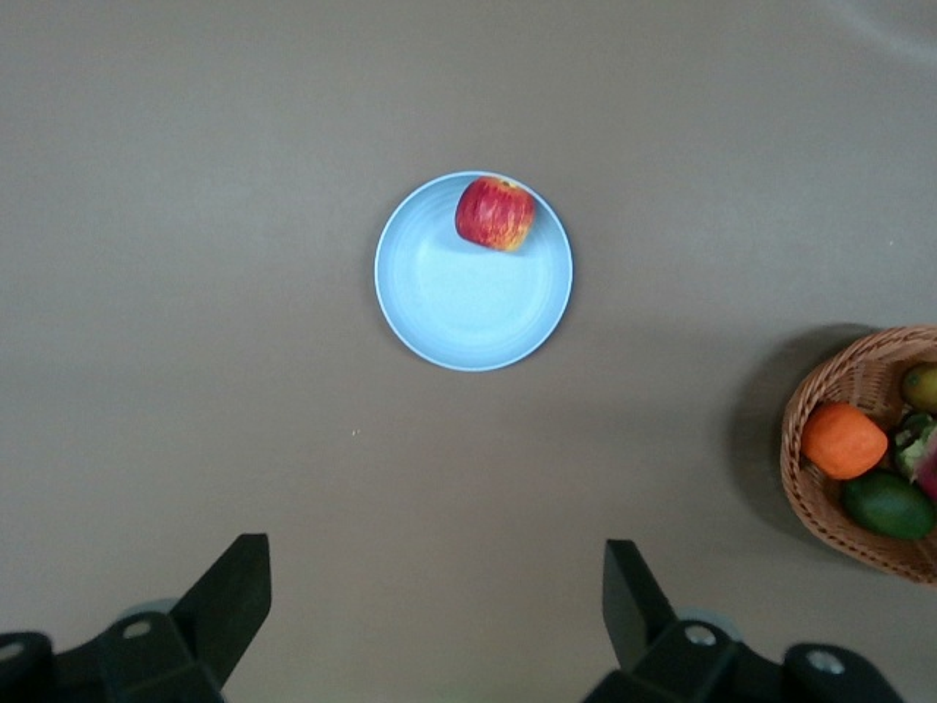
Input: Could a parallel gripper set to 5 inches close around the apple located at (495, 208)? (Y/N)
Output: Y
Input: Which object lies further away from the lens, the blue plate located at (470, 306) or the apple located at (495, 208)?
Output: In this photo, of the blue plate located at (470, 306) and the apple located at (495, 208), the more distant one is the blue plate.
